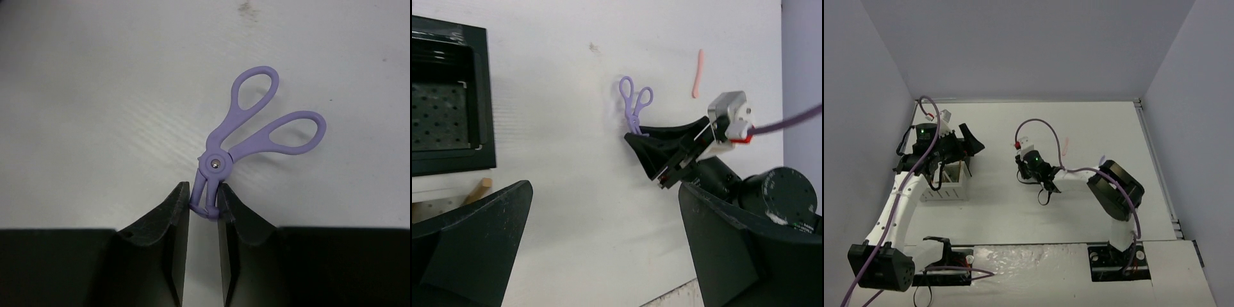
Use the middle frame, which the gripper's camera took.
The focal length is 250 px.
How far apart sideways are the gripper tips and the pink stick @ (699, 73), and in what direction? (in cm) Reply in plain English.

The side-to-side move that centers the gripper on the pink stick @ (699, 73) is 17.6 cm right.

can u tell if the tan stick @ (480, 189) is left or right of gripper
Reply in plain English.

Horizontally, the tan stick @ (480, 189) is offset from the gripper to the left.

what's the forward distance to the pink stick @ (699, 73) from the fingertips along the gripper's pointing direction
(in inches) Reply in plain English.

Ignoring sideways offset, the pink stick @ (699, 73) is ahead of the fingertips along the gripper's pointing direction by 14.7 in.

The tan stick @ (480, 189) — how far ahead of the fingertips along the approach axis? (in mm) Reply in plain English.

Along the gripper's pointing direction, the tan stick @ (480, 189) lies ahead of the fingertips by 7 mm.

